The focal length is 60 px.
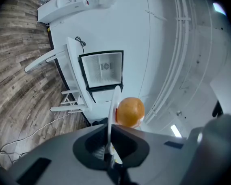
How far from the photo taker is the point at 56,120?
75.7 cm

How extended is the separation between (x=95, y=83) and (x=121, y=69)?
15.25 inches

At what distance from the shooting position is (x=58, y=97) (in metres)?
0.937

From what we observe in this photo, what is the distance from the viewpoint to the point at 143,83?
1813 millimetres

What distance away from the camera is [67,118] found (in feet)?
3.713

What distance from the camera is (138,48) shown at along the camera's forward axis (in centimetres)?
117.4

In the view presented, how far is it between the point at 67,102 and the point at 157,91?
9.524ft

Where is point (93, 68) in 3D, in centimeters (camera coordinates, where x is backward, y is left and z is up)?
(-79.7, 29.7, 34.6)

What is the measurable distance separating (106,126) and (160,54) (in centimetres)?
208.3

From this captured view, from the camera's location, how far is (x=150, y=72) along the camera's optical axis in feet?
5.359

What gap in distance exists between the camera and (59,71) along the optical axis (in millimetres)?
994

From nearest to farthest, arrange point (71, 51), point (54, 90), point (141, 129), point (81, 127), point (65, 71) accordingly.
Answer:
point (71, 51)
point (54, 90)
point (65, 71)
point (81, 127)
point (141, 129)

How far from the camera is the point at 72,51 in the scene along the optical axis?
0.400 m

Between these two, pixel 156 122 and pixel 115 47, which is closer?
pixel 115 47

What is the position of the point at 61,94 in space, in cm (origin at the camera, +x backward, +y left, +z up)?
(-105.4, 117.5, -3.7)

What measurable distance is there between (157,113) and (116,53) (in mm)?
2750

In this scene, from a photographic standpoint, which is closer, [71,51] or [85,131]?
[85,131]
